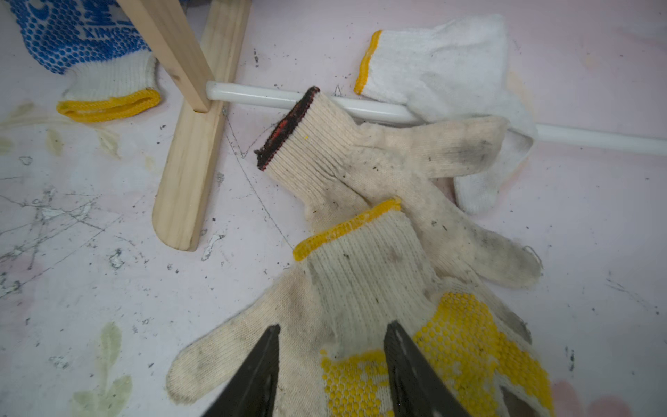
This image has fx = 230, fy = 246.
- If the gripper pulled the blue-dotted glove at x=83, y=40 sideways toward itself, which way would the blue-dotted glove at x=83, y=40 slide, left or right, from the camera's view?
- Right.
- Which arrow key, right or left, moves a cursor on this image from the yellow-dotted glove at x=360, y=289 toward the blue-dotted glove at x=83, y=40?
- Left.
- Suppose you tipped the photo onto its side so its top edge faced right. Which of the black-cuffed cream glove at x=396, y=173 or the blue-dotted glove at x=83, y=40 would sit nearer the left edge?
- The black-cuffed cream glove.
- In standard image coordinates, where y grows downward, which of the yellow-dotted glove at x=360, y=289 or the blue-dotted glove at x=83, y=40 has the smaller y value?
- The blue-dotted glove.
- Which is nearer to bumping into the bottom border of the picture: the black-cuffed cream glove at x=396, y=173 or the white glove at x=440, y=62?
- The black-cuffed cream glove.
